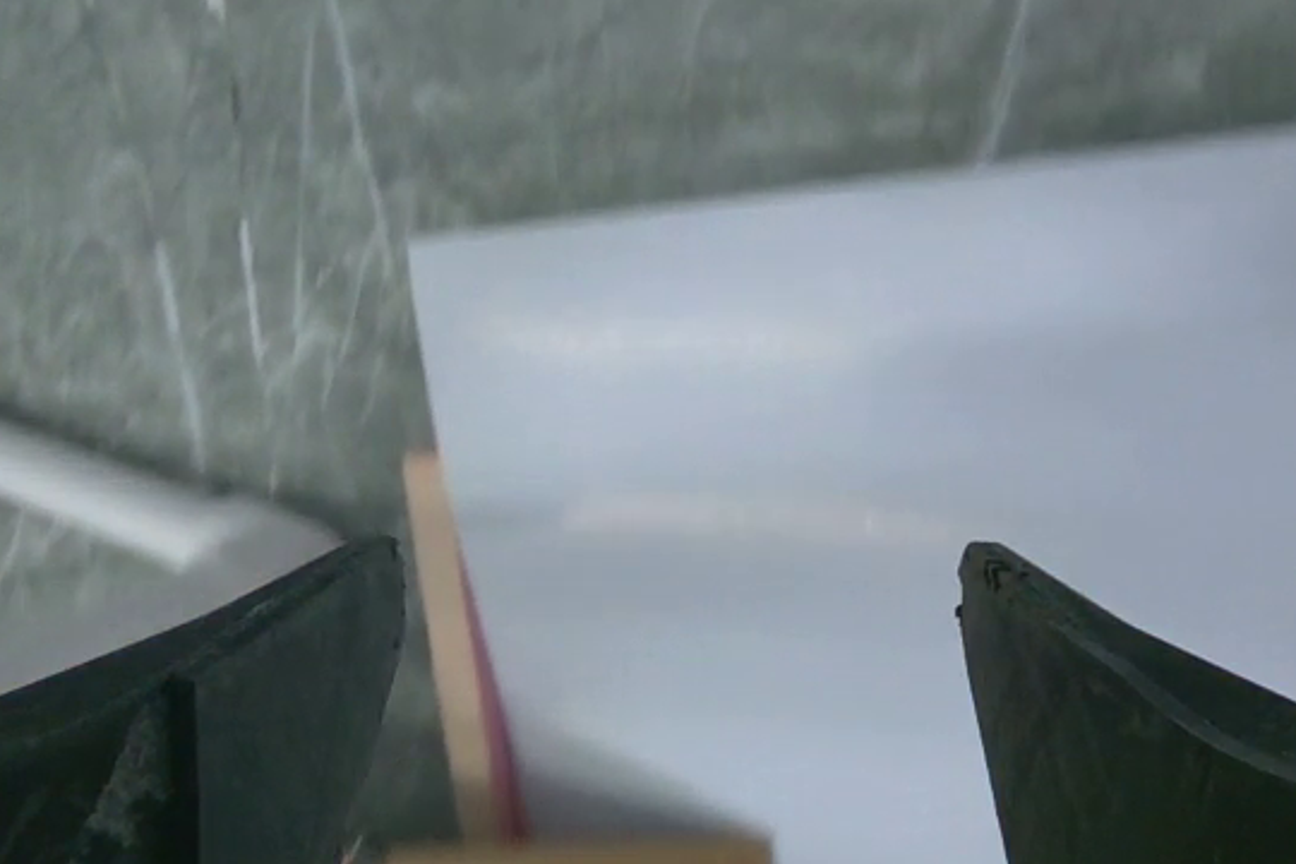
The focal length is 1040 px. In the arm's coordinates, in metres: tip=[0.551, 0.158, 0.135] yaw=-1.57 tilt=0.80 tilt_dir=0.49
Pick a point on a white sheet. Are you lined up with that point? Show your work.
White sheet: at (1287, 373)
Spot straight below the gripper: (910, 422)
Offset right in the image: about 0.080 m
Offset up in the image: about 0.017 m
Image right, in the arm's axes = (cos(yaw), sin(yaw)) = (cos(-1.57), sin(-1.57)) = (0.001, -1.000)
Image up, in the arm's axes = (-sin(yaw), cos(yaw)) = (1.000, 0.001)
Move = offset right * image right + offset up * image up = 0.080 * (0.001, -1.000) + 0.017 * (1.000, 0.001) = (0.017, -0.080) m
Goal = tip + move = (0.551, 0.158) + (0.017, -0.080) = (0.568, 0.078) m
Distance to move = sqrt(0.017^2 + (-0.080)^2) = 0.082 m
Lined up (within 0.02 m)? 0.082 >= 0.02, so no
